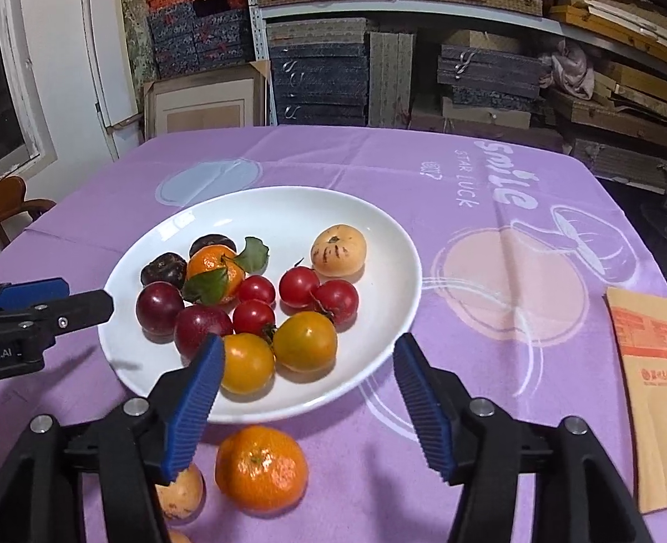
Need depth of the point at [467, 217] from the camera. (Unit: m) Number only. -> 0.363
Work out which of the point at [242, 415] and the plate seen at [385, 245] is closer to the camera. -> point at [242, 415]
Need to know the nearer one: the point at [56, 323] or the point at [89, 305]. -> point at [56, 323]
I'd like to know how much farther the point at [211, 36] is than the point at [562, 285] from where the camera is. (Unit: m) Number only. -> 0.907
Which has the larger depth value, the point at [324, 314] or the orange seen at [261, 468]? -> point at [324, 314]
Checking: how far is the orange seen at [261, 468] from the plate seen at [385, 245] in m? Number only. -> 0.203
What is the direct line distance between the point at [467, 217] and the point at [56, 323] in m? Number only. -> 0.383
